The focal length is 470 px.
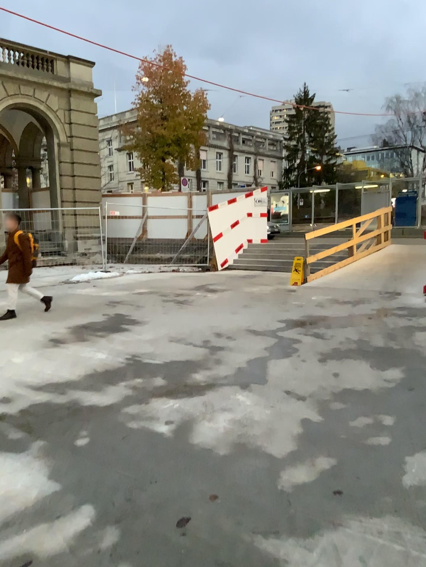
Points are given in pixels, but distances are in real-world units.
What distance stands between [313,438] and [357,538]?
37.8 inches

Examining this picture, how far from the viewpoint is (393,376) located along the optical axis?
4.11 metres

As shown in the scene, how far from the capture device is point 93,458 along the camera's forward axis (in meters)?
2.92

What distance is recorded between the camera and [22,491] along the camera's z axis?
260 cm

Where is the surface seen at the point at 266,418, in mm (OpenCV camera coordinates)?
(392, 1025, 3412)

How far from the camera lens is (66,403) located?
12.6 ft

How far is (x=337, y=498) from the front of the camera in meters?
2.41

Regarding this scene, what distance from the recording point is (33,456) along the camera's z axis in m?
2.99

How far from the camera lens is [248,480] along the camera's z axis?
2.61 meters

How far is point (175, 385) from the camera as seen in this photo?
13.7 ft

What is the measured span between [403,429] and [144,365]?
256cm

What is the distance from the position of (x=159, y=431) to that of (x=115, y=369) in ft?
5.02

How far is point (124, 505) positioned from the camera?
2438mm

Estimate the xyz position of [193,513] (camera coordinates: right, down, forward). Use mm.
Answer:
(-95, 1176, 2340)

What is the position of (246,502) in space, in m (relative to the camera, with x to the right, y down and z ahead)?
(0.17, 1.15, 2.41)
